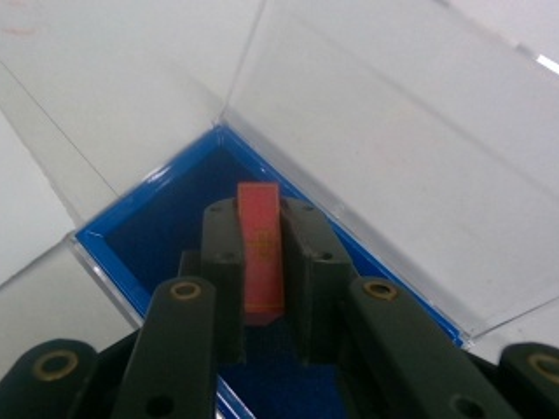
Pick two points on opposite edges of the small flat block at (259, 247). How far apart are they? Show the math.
Actual span ≈ 3.9 cm
Opposite edges: (257, 181), (263, 324)
Apparent span = √((263 − 257)² + (324 − 181)²) = 143 px
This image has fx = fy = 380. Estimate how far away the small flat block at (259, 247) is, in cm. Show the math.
Depth = focal length × actual span ÷ apparent span = 380 × 3.9 ÷ 143 = 10.4 cm
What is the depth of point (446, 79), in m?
0.210
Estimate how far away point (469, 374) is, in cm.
5.1
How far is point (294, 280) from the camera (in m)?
0.083
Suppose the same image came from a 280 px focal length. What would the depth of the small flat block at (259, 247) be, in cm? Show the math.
Depth = focal length × actual span ÷ apparent span = 280 × 3.9 ÷ 143 = 7.6 cm
